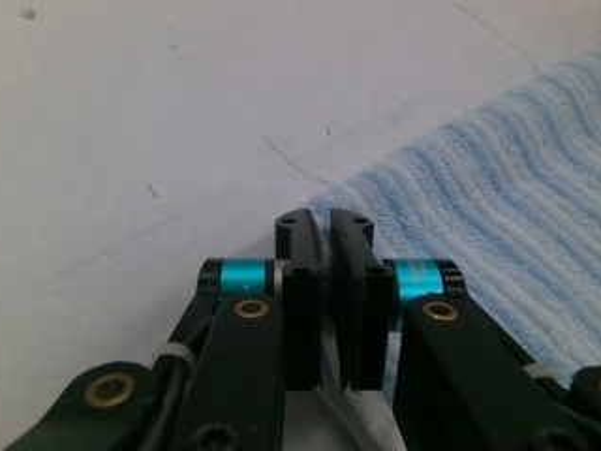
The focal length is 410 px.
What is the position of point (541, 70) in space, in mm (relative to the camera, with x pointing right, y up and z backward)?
(117, 75, -202)

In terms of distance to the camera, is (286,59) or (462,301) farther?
(286,59)

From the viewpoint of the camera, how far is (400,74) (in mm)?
177

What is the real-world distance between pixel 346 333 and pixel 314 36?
0.472 ft

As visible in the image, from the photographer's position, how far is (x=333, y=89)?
0.163 metres

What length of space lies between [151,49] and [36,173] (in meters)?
0.070

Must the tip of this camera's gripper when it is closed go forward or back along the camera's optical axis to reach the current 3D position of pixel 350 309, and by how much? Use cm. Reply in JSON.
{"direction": "back", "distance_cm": 3.1}

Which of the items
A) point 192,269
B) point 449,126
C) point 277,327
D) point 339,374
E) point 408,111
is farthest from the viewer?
point 408,111

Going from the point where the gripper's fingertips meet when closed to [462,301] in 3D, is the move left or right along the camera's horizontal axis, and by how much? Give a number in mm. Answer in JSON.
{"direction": "right", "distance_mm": 26}

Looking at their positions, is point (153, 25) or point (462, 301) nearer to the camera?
point (462, 301)

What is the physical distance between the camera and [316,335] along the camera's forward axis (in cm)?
7.9

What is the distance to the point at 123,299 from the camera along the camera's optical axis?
101mm

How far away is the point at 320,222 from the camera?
0.107 metres

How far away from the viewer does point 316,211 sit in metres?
0.112

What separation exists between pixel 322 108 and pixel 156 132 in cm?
6.2

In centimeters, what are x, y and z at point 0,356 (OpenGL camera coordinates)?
(-6.8, -3.0, -8.8)

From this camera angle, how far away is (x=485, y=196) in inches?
5.20

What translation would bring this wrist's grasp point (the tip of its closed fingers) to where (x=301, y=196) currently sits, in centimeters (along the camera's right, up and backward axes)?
(-0.4, 1.5, -1.5)

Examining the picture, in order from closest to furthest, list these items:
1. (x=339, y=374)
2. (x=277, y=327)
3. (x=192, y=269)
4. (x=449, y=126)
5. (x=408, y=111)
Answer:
(x=277, y=327)
(x=339, y=374)
(x=192, y=269)
(x=449, y=126)
(x=408, y=111)

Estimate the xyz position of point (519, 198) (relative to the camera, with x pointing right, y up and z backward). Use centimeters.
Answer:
(7.1, 0.9, -13.5)

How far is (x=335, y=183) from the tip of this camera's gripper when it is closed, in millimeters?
28

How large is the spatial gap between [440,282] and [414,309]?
1.2 cm

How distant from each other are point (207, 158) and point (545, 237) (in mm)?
105

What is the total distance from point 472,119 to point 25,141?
14.7 centimetres

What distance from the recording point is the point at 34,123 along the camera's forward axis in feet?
0.411

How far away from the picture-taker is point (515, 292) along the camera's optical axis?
104mm
